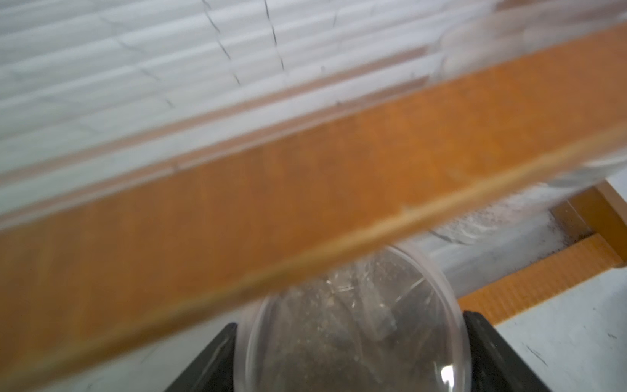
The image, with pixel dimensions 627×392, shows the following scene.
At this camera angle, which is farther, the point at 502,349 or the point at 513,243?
the point at 513,243

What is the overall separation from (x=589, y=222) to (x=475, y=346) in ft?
0.52

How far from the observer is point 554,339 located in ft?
0.49

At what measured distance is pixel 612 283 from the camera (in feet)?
0.51

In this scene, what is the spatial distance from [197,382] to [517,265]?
0.19 meters

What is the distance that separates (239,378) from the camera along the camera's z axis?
76mm

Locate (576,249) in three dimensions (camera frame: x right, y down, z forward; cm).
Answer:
(17.0, 3.3, 15.4)

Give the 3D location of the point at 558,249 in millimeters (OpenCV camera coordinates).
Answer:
(165, 34, 161)

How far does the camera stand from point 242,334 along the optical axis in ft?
0.28

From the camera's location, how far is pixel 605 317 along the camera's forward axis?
0.494 feet

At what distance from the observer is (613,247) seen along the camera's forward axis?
0.488 feet

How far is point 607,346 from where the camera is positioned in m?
0.14

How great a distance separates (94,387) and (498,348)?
0.709 feet

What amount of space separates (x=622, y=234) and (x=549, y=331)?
0.234ft

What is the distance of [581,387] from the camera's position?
5.52 inches

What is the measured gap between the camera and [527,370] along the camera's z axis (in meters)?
0.06

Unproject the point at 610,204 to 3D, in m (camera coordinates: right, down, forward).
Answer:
(0.185, 0.005, 0.145)
